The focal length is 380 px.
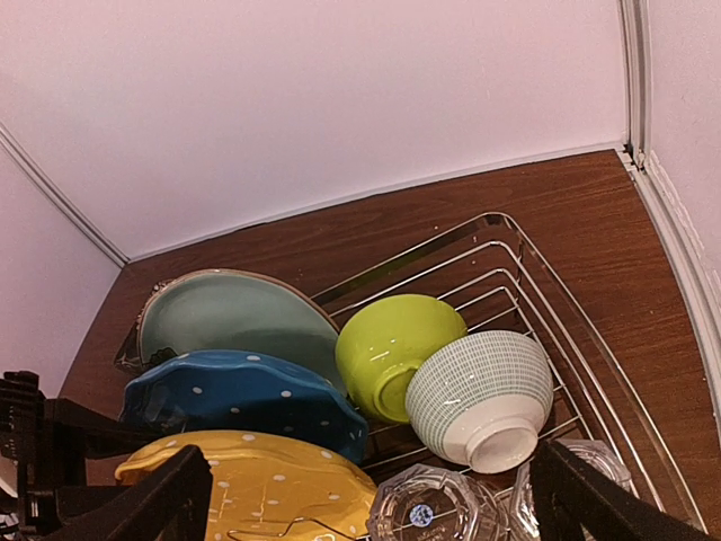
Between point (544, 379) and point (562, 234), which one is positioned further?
point (562, 234)

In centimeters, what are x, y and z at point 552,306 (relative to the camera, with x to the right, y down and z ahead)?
(18.4, 3.7, 34.6)

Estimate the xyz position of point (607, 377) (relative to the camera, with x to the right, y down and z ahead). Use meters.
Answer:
(0.211, 0.095, 0.278)

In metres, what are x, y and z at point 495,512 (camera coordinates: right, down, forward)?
(0.070, 0.131, 0.169)

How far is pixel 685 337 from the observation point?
0.855ft

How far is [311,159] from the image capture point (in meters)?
0.593

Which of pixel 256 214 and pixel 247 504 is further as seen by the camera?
pixel 256 214

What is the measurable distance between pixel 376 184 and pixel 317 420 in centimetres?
42.2

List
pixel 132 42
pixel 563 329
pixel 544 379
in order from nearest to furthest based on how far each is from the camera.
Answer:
pixel 544 379
pixel 563 329
pixel 132 42

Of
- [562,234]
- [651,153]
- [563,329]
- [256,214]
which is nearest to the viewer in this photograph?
[563,329]

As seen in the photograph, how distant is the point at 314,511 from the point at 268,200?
555mm

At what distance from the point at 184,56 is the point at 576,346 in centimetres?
63.1

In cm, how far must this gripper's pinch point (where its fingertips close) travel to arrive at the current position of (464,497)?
12.4

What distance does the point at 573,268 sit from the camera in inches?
14.25

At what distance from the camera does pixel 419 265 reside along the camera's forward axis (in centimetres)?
45.6

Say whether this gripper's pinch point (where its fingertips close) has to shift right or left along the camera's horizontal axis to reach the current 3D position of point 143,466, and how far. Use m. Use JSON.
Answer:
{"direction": "left", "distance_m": 0.130}

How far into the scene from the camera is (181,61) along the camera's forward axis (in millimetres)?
477

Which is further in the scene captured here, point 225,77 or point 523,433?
point 225,77

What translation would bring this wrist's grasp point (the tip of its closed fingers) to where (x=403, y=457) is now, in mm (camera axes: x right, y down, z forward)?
(32, 114, 220)

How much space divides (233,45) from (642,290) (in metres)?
0.588

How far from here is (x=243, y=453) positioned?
17.7cm

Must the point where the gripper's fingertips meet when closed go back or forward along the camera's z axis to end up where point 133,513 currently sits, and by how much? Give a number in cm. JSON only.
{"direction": "back", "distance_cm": 3.6}

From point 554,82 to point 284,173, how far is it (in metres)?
0.443

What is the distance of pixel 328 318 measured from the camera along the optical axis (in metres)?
0.291

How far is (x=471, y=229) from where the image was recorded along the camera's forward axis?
457 millimetres

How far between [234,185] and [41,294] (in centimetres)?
58.8

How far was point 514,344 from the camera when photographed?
0.235m
